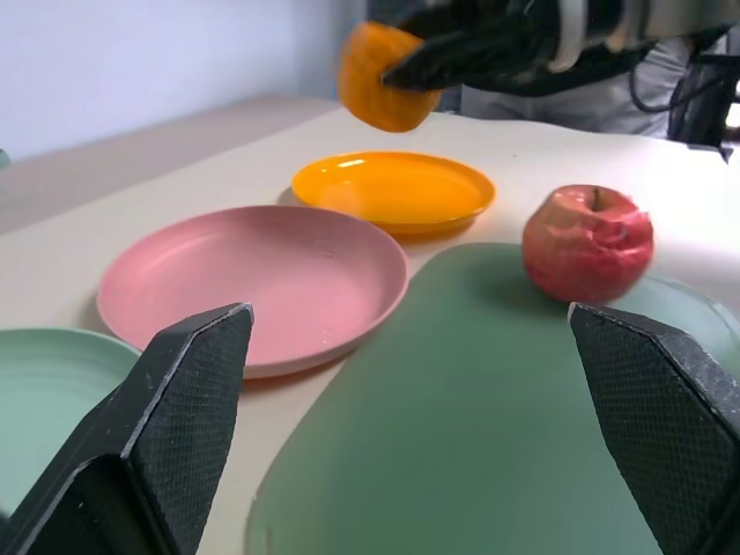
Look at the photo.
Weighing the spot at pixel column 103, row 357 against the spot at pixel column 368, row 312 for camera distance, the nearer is the spot at pixel column 103, row 357.
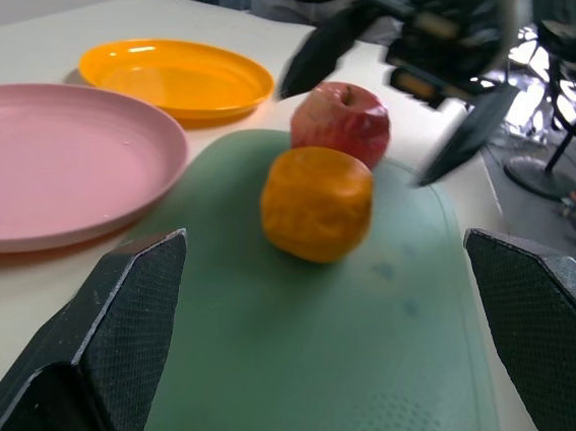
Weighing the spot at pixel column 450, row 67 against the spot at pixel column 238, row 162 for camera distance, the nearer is the spot at pixel column 450, row 67.
